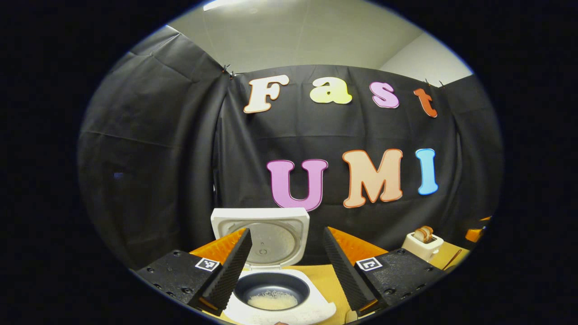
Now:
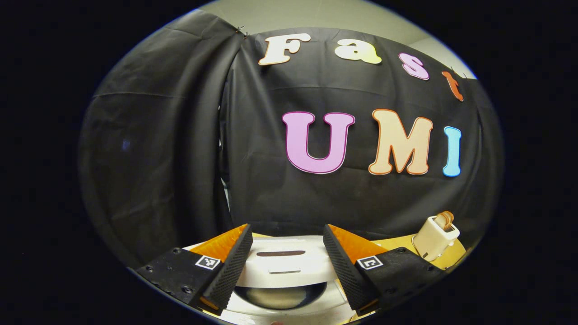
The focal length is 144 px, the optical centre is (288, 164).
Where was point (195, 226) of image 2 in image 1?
hidden
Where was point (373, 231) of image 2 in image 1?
hidden
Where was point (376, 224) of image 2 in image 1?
hidden
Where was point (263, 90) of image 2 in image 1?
[250, 135]
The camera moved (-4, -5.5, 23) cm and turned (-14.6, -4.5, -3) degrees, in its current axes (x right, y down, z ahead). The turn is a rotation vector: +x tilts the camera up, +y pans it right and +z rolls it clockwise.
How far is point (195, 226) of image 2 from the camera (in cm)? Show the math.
In image 1: hidden, so can't triangulate
Estimated depth ≈ 42.2 cm
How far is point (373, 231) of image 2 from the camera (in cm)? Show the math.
In image 1: hidden, so can't triangulate
Estimated depth ≈ 48.8 cm
